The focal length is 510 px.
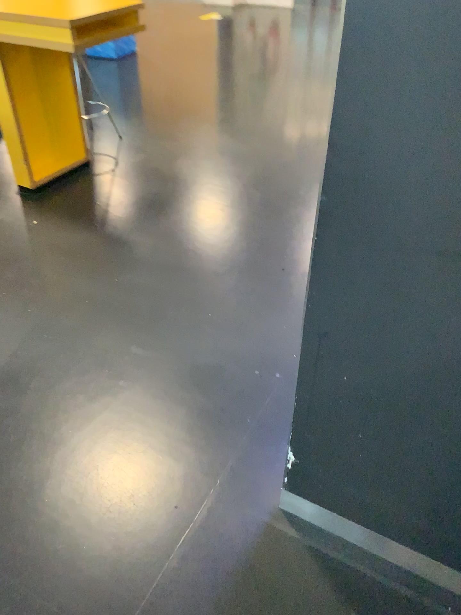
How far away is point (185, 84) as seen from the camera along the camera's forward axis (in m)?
4.31

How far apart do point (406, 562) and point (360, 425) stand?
0.45 m

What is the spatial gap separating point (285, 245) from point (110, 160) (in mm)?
1352

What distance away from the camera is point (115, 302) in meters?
2.03

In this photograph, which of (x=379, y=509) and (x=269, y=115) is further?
(x=269, y=115)

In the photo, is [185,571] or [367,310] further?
[185,571]

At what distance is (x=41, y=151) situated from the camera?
2.84m

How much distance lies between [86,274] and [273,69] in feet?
10.7

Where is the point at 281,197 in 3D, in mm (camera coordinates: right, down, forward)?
(276, -557, 2734)

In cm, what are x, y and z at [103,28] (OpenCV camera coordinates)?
(-60, -130, 244)

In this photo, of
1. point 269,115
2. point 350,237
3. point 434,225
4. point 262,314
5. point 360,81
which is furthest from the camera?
point 269,115

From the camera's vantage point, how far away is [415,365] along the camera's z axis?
2.94 feet

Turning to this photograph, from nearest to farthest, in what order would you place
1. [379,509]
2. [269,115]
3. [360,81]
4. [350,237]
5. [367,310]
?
[360,81]
[350,237]
[367,310]
[379,509]
[269,115]

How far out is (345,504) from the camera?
4.04 feet

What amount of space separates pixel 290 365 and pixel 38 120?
2.01 metres

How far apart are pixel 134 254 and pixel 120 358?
65cm

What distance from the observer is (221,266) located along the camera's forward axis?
223 centimetres

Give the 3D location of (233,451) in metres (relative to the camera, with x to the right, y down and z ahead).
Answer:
(0.01, 0.44, 1.50)

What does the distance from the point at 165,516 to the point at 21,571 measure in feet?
1.19

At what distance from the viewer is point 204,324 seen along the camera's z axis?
1.94 m

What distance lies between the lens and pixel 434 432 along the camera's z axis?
37.7 inches

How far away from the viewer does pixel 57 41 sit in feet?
7.68

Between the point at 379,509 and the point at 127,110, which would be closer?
the point at 379,509
